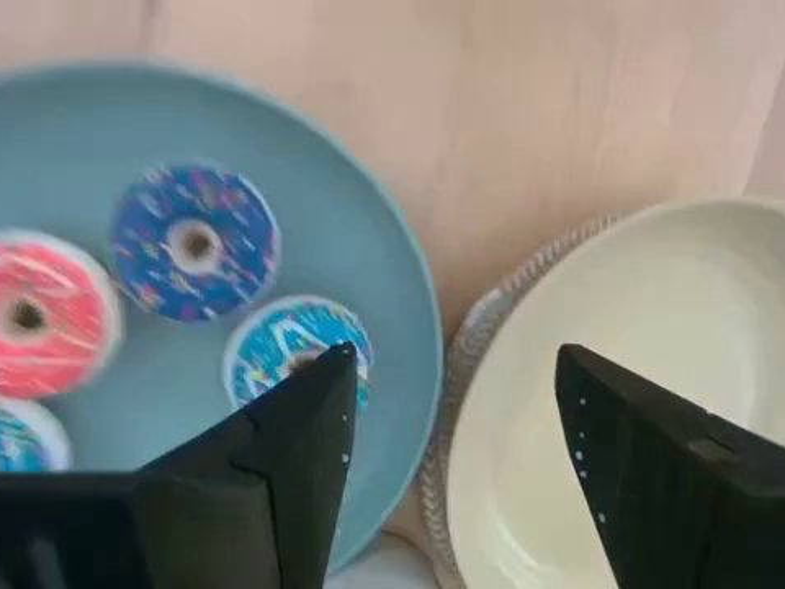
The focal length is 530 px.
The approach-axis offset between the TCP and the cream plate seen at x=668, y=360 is 0.106 m.
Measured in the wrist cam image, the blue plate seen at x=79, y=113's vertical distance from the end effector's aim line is 0.051 m up.
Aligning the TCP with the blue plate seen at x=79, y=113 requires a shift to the left.
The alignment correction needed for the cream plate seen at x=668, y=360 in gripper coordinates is 0.102 m right and 0.051 m down.
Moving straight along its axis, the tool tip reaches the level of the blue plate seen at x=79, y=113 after 0.059 m.
